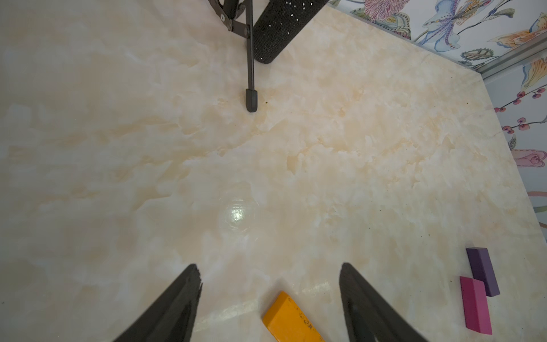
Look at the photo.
forward reach from fingertips to the small purple block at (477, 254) = 0.14 m
lateral correction for the small purple block = 0.31 m to the right
